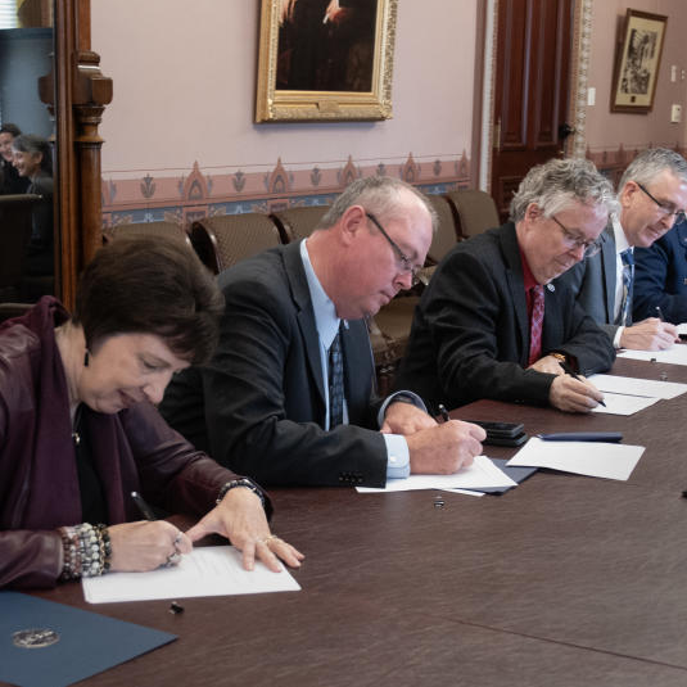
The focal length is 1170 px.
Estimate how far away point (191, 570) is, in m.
1.68
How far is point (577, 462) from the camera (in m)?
2.40
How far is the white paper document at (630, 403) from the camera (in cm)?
291.6
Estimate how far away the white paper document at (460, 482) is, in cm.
222.5
